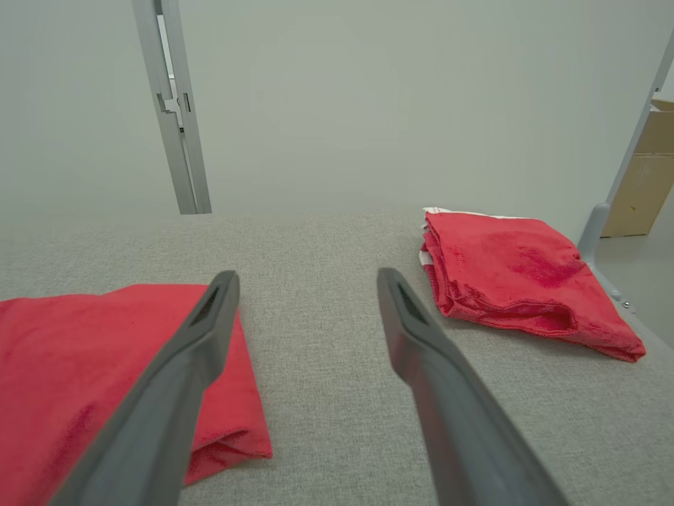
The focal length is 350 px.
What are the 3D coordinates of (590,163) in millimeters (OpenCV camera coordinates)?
(585, -209, 861)

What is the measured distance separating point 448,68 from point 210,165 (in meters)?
0.533

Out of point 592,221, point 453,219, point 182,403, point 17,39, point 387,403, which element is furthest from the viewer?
point 592,221

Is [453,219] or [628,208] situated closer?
[453,219]

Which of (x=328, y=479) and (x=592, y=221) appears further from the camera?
(x=592, y=221)

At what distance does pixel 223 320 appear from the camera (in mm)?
85

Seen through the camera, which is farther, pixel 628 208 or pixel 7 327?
pixel 628 208

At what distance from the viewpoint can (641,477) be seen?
0.705ft

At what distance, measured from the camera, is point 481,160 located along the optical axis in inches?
32.37

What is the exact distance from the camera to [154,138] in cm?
69.1

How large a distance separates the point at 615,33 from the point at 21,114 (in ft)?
3.992

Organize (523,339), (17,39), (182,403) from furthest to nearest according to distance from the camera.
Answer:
(17,39) → (523,339) → (182,403)

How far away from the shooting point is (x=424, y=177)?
82.4cm

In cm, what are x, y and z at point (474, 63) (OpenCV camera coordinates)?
(27.2, -37.6, 71.3)

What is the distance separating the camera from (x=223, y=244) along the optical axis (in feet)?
1.272

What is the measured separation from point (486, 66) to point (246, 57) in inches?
18.70

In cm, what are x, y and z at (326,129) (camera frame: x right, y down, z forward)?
(-2.4, -26.2, 73.5)

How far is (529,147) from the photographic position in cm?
82.1

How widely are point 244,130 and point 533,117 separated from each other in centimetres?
62.1

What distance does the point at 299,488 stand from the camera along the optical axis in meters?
0.191

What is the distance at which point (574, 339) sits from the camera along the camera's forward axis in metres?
0.279

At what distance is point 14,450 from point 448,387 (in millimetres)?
222

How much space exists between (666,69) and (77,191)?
4.306ft
